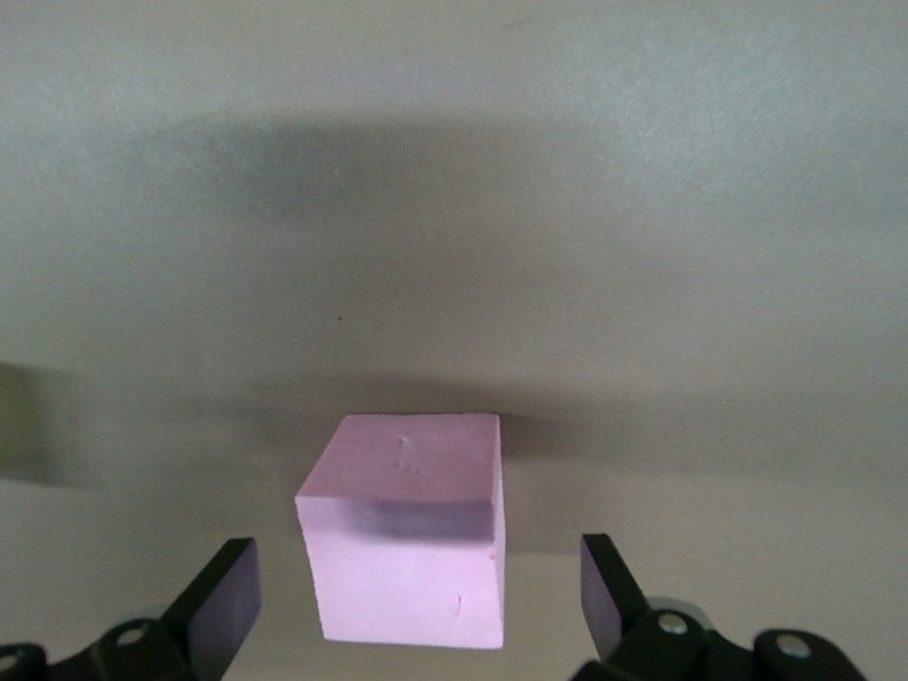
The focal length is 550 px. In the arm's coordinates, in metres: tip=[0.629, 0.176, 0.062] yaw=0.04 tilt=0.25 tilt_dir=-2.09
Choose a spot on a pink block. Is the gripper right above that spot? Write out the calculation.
Pink block: at (402, 502)
Where the gripper would land: (424, 530)
Error right in the picture ≈ -0.007 m
Error up in the picture ≈ 0.009 m
Picture right, in the arm's axes = (cos(yaw), sin(yaw)) = (cos(0.04), sin(0.04)) = (0.999, 0.040)
Picture up, in the arm's axes = (-sin(yaw), cos(yaw)) = (-0.040, 0.999)
Move = error right × picture right + error up × picture up = -0.007 × (0.999, 0.040) + 0.009 × (-0.040, 0.999) = (-0.007, 0.009) m
Goal = tip + move = (0.629, 0.176) + (-0.007, 0.009) = (0.622, 0.185) m
Distance to move = √((-0.007)² + 0.009²) = 0.011 m
Lined up (within 0.02 m)? 0.011 < 0.02, so yes
